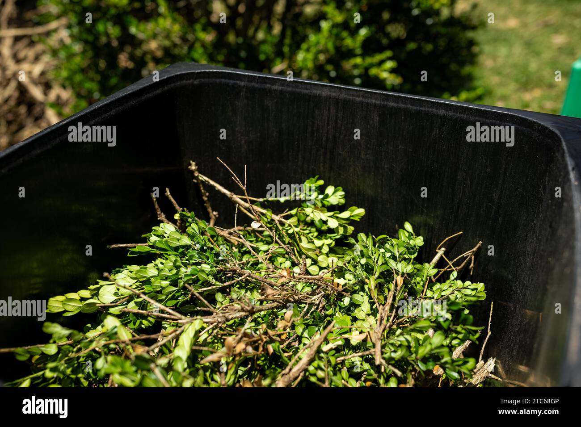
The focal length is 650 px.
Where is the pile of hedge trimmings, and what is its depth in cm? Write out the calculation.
Location: (267, 305)
Edge pixels: (15, 350), (482, 295)
Size in pixels = √((482 - 15)² + (350 - 295)²) = 470 px
Real size ≈ 42.0 cm
Depth = focal length × real size / size in pixels = 650 × 42.0 / 470 = 58.1 cm
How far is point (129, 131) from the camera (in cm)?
65.5
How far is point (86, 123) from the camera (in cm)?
59.8
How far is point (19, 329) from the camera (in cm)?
54.0
